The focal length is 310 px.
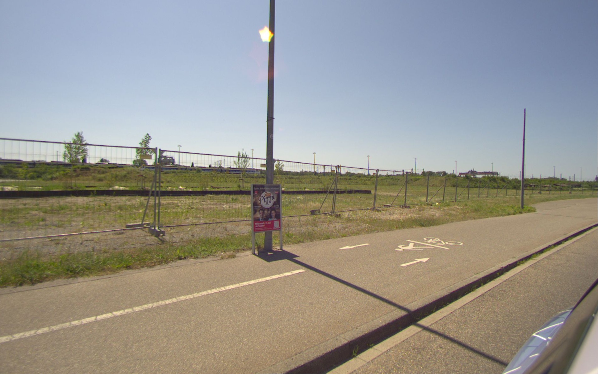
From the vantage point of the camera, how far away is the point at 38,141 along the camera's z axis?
5.97 m

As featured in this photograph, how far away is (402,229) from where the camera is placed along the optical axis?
9.28 metres

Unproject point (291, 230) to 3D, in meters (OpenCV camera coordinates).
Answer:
(-0.10, 1.21, 8.23)

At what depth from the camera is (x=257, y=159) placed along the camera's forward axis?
9360mm

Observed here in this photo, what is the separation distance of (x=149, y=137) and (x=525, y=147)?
105ft

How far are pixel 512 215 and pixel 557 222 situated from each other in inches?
96.1

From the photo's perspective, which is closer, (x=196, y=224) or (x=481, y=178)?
(x=196, y=224)

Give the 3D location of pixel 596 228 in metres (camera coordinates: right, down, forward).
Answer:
(10.89, 1.57, 11.15)

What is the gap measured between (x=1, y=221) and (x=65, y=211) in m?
3.64

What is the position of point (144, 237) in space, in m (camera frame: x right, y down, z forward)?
(-3.48, 1.19, 7.15)

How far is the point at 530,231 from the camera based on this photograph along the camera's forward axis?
9.51m

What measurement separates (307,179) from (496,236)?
5.88 metres

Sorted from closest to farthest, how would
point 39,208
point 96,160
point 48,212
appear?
point 96,160 → point 48,212 → point 39,208

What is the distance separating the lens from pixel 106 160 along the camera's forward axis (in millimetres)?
6700

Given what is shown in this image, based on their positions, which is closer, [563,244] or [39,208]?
[563,244]

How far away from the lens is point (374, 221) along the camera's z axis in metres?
11.0

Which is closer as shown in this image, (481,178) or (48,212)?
(48,212)

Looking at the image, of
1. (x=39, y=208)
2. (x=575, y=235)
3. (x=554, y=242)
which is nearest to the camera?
(x=554, y=242)

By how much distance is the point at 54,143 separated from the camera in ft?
20.1

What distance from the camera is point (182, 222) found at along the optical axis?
982 cm

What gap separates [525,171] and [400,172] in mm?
6608

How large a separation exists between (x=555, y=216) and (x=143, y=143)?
109 ft

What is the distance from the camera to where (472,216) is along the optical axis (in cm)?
1359
